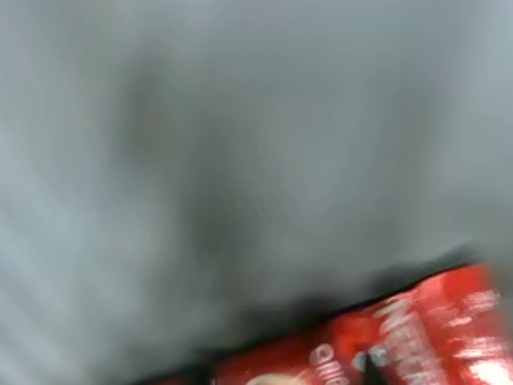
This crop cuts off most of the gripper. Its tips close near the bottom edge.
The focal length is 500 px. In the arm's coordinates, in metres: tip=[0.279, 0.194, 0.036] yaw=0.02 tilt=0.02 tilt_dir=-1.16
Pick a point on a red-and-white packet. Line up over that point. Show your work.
Red-and-white packet: at (428, 333)
Where the gripper would land: (286, 314)
Offset right in the picture ≈ 0.030 m
Offset up in the picture ≈ 0.000 m
Picture right, in the arm's axes = (cos(yaw), sin(yaw)) = (cos(0.02), sin(0.02)) = (1.000, 0.020)
Picture up, in the arm's axes = (-sin(yaw), cos(yaw)) = (-0.020, 1.000)
Move = offset right · picture right + offset up · picture up = 0.030 · (1.000, 0.020) + 0.000 · (-0.020, 1.000) = (0.030, 0.001) m
New position = tip + move = (0.279, 0.194) + (0.030, 0.001) = (0.309, 0.195) m
Distance to move = √(0.030² + 0.001²) = 0.030 m
Lined up before the move (within 0.02 m)? 0.030 ≥ 0.02, so no
